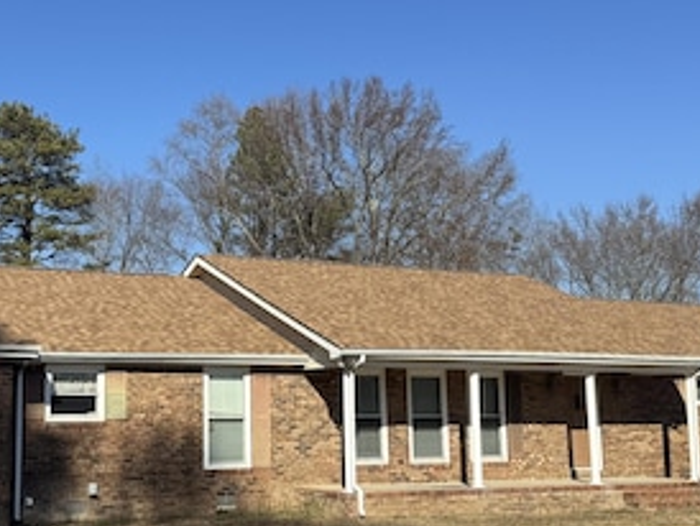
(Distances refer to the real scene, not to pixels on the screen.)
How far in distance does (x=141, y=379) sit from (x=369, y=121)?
2140 centimetres

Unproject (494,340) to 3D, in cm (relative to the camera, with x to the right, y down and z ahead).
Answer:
(241, 133, 1873)

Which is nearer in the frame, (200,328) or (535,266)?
(200,328)

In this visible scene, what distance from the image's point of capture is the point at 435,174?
3641 cm

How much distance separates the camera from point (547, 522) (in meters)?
16.4

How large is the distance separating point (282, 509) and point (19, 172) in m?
24.3

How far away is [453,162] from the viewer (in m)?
36.6

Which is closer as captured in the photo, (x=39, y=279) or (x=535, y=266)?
(x=39, y=279)

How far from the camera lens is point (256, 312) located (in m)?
19.4

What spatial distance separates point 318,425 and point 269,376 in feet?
4.01

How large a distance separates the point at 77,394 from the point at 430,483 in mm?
6297

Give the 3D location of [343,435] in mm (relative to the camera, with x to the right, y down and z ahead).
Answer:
(-120, 2790, 17594)

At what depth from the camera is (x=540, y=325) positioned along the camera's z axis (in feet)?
67.1

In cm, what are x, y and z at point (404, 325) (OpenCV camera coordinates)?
(91, 107, 1864)

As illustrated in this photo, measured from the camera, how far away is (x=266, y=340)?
58.7 feet

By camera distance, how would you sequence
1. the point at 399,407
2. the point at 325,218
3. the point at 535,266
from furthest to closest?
1. the point at 535,266
2. the point at 325,218
3. the point at 399,407

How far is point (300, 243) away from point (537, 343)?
17657 millimetres

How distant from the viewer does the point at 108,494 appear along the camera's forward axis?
15.8 meters

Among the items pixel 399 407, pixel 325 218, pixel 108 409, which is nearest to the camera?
pixel 108 409

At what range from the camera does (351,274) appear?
2197cm

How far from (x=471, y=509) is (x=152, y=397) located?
531cm

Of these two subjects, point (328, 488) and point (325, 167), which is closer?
point (328, 488)

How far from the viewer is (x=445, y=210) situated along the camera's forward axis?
120 ft
